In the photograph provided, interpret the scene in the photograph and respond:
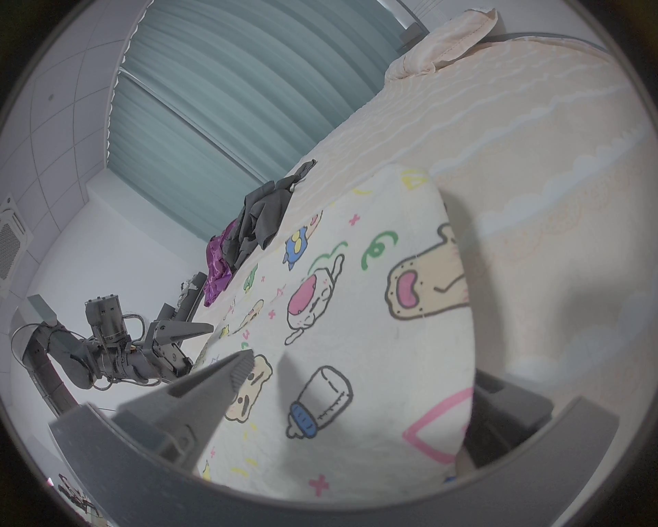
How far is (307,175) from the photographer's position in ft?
1.658

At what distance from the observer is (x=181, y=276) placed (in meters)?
2.255

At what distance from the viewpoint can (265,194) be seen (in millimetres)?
419

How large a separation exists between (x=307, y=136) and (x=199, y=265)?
7.427 ft

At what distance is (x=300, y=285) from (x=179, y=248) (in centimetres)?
288.4

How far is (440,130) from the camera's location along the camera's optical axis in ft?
0.479

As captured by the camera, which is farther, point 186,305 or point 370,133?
point 186,305

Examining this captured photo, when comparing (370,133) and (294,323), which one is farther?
(370,133)

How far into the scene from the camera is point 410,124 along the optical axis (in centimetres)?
20.5

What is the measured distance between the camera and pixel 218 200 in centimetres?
181.3

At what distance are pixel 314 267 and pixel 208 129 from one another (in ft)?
6.376

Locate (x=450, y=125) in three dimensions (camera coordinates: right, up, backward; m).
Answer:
(0.132, 0.150, -0.138)

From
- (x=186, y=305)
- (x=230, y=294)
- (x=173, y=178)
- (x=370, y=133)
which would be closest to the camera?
(x=370, y=133)

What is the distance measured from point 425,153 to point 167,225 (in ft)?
10.189

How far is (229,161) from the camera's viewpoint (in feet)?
4.734

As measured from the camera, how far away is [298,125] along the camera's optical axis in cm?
120.2

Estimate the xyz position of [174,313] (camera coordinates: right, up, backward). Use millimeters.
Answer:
(-2058, -665, -1864)

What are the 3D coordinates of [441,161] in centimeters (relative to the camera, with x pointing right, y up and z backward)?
(9.7, 8.7, -12.3)

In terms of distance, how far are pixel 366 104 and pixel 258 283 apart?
1001 millimetres

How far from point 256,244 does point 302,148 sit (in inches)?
51.32

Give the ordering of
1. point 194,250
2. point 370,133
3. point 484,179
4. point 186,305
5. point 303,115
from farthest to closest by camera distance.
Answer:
1. point 194,250
2. point 186,305
3. point 303,115
4. point 370,133
5. point 484,179

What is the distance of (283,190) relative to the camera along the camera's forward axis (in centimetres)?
45.8
